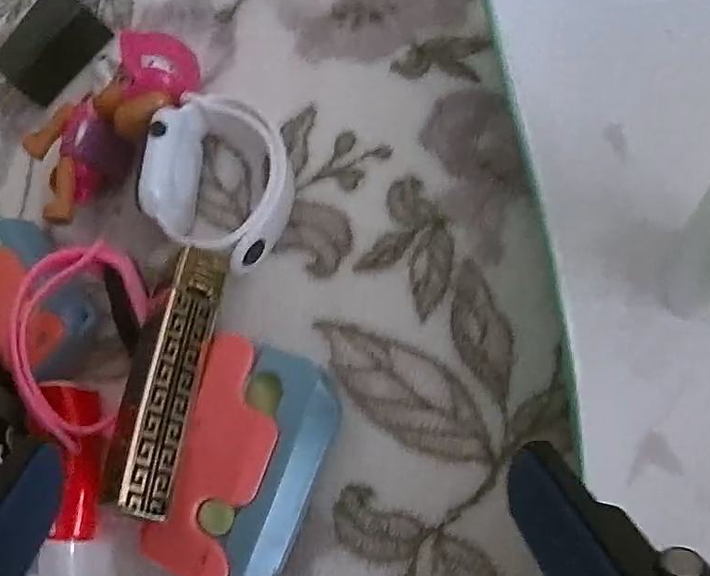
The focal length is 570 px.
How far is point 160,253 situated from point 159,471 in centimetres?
8.4

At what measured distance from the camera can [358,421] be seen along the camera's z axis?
16.0 cm

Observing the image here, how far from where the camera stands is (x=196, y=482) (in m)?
0.143

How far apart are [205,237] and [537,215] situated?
0.359 ft

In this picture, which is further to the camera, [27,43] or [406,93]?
[27,43]

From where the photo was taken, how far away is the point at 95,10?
247 mm

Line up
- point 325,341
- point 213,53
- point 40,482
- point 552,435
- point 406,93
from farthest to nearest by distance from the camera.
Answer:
point 213,53 → point 406,93 → point 325,341 → point 552,435 → point 40,482

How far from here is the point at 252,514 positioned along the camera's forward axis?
14.0cm

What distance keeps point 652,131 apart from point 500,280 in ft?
0.236

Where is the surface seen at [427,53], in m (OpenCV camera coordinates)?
(0.028, -0.084, 0.193)

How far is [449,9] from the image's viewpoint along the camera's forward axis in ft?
0.646

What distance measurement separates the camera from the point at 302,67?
0.204 metres

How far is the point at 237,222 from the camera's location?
0.189 metres

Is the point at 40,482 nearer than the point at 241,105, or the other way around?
the point at 40,482

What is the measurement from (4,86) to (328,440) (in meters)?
0.256

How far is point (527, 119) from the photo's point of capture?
17.3 cm

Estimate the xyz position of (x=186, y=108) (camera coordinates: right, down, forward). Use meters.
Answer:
(-0.055, -0.060, 0.179)
